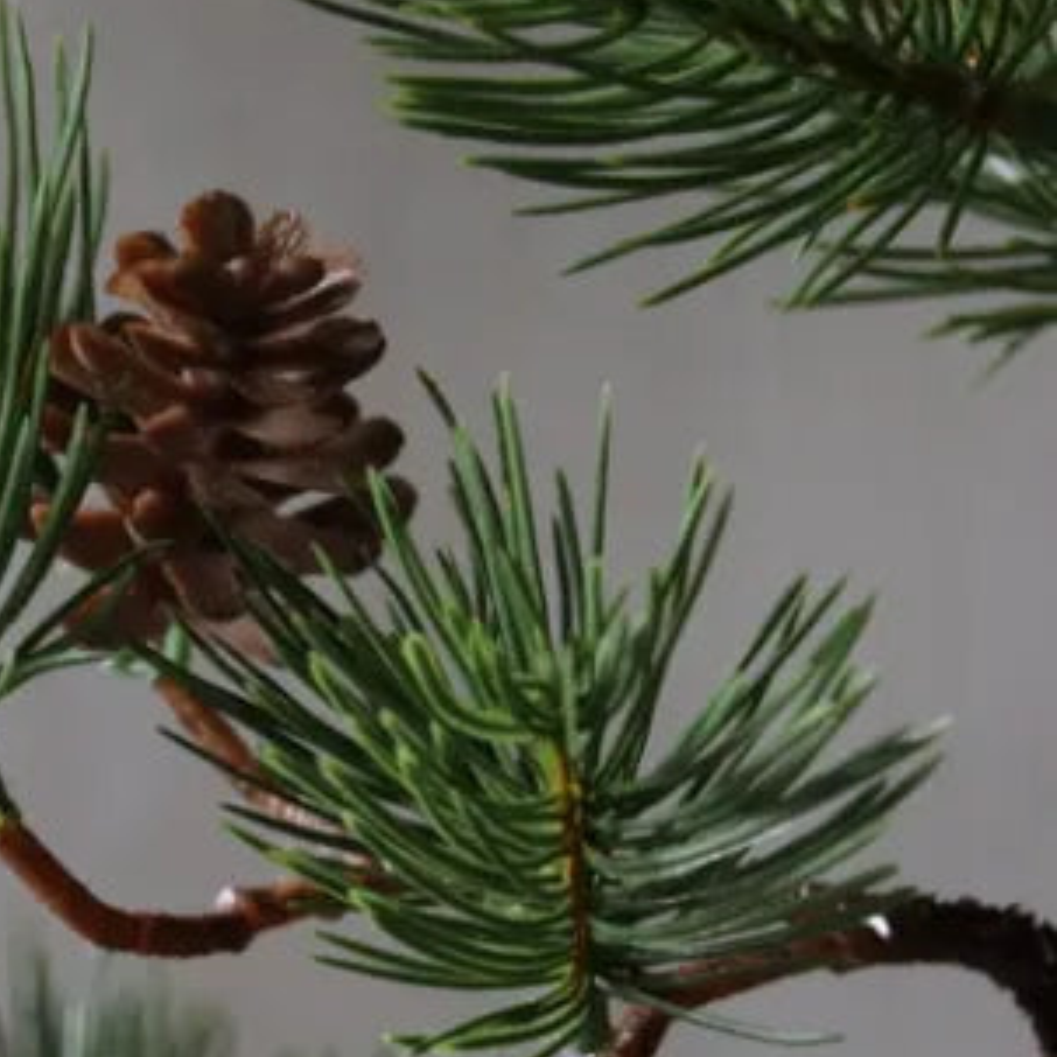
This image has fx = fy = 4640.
Judging by the image, how wide do you think the pine cone located at (x=222, y=418) is?
(A) 3.6 centimetres (B) 5.2 centimetres (C) 7.5 centimetres
Answer: (A) 3.6 centimetres
Could you estimate how far the pine cone located at (x=222, y=418) is from the camera?
(A) 30.6 centimetres (B) 71.8 centimetres (C) 110.1 centimetres (D) 46.9 centimetres
Answer: (D) 46.9 centimetres
Distance between the pine cone located at (x=222, y=418) and the wire stem located at (x=106, y=915) please
(A) 2.4 centimetres (B) 11.8 centimetres (C) 5.4 centimetres
Answer: (C) 5.4 centimetres
What's the depth of the wire stem located at (x=106, y=915) in this frame?
(A) 21.6 centimetres (B) 45.0 centimetres
Answer: (B) 45.0 centimetres
